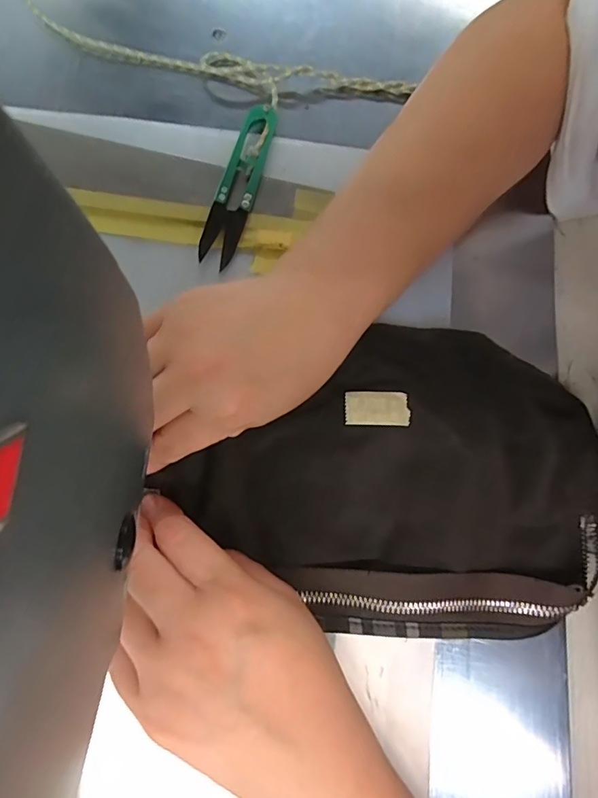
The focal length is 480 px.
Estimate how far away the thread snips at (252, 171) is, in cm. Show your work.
Edge pixels: (276, 111), (219, 271)
Actual size ~ 10.0 cm
Size in the image = sqrt((276 - 219)**2 + (271 - 111)**2) = 170 px
Distance from the camera = focal length * actual size / size in the image = 480 * 10.0 / 170 = 28.2 cm
